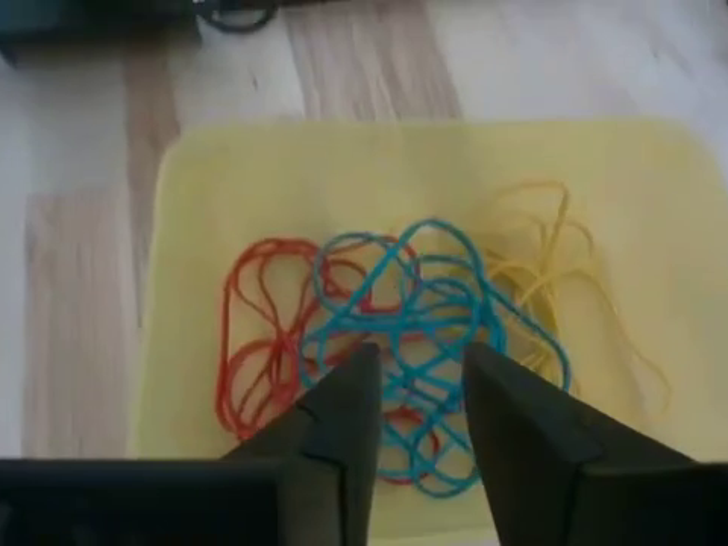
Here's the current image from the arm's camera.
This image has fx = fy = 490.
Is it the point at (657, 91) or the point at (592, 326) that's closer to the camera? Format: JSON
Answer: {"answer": "point at (592, 326)"}
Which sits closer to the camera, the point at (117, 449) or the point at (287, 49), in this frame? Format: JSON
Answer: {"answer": "point at (117, 449)"}
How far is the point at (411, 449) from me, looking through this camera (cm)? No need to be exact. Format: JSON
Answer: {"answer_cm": 19}
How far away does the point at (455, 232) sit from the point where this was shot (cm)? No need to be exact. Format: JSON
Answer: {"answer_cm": 22}
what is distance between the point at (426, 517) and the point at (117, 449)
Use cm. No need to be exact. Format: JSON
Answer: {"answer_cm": 12}
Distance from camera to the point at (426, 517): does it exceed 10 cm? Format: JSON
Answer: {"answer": true}
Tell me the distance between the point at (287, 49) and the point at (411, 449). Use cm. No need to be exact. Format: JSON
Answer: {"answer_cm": 21}
